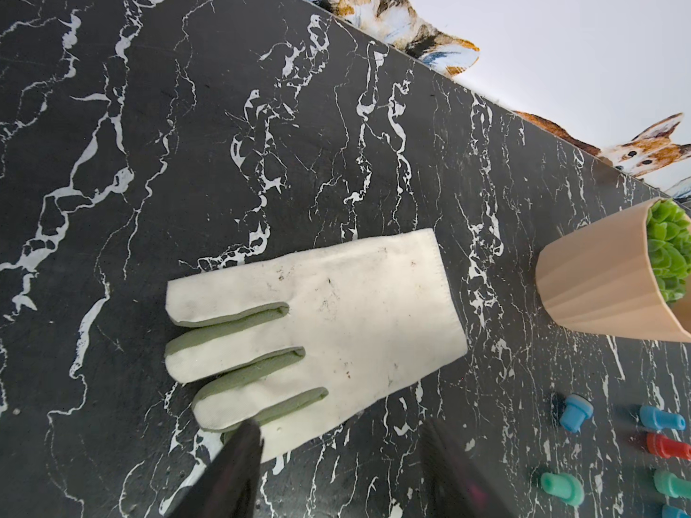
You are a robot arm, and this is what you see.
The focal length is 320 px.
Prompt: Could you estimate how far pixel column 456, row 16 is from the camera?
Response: 38.0 cm

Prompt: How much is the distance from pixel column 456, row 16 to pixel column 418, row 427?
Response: 43.4 cm

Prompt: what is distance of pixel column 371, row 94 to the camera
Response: 35.4 cm

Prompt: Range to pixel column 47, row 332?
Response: 19.6 cm

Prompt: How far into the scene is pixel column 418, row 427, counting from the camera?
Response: 29.0 cm

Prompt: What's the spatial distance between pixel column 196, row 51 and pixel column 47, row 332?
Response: 23.6 cm

